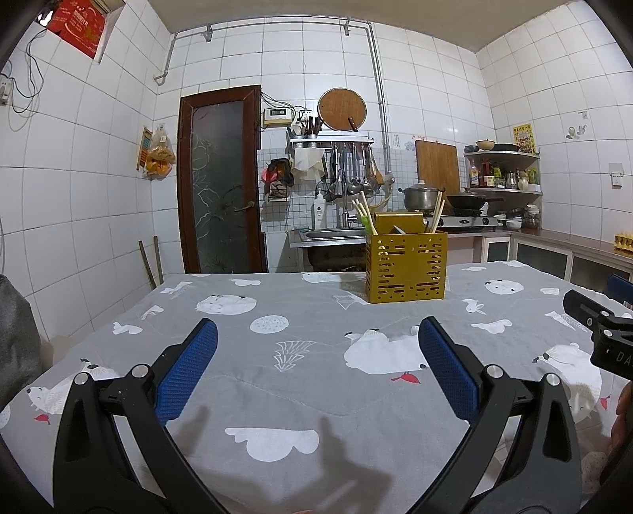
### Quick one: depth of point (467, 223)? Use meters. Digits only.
1.32

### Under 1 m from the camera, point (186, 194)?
No

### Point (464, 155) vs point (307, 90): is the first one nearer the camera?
No

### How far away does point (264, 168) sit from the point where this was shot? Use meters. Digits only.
1.60

